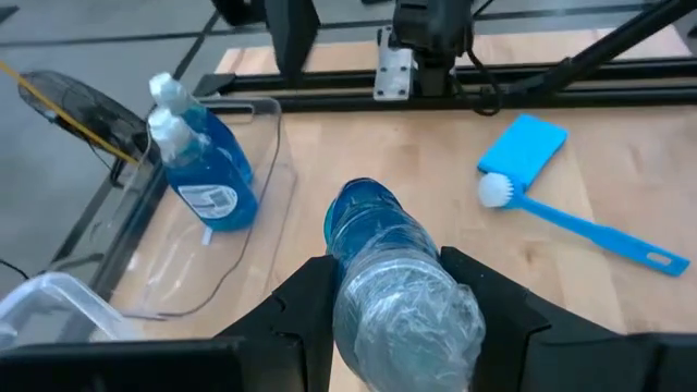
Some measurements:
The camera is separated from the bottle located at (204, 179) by 361 mm.
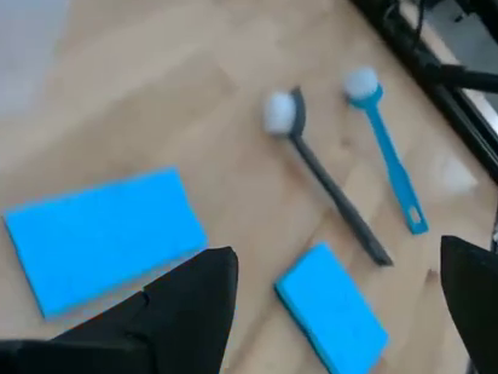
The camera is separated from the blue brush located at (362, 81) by 437 mm.
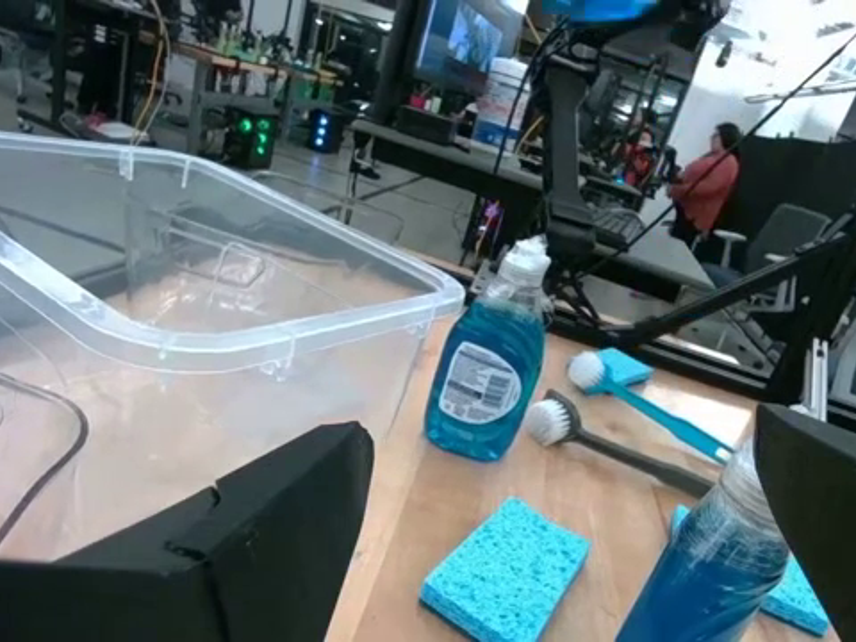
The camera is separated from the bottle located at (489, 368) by 408 mm.
